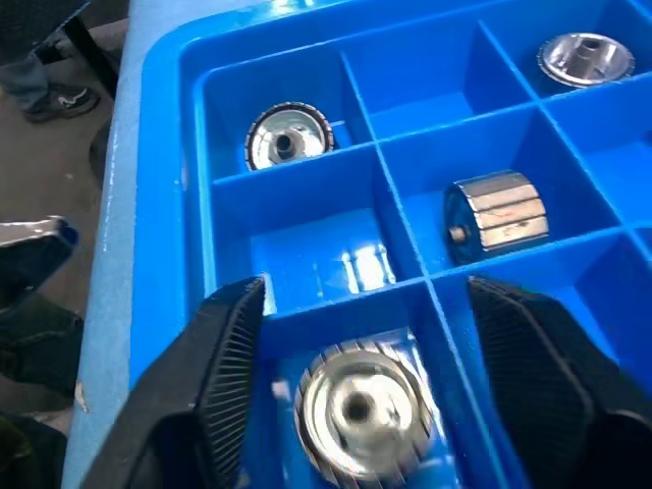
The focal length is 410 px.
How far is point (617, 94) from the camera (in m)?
0.135
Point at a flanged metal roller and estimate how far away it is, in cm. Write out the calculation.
Pixel: (363, 401)
Opposite edges: (294, 415), (433, 415)
Apparent size = 433 - 294 = 139 px
Actual size ≈ 3.7 cm
Distance = focal length × actual size / apparent size = 410 × 3.7 / 139 = 10.9 cm
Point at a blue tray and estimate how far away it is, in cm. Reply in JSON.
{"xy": [433, 92], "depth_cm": 17.8}
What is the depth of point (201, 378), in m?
0.064
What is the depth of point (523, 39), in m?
0.165
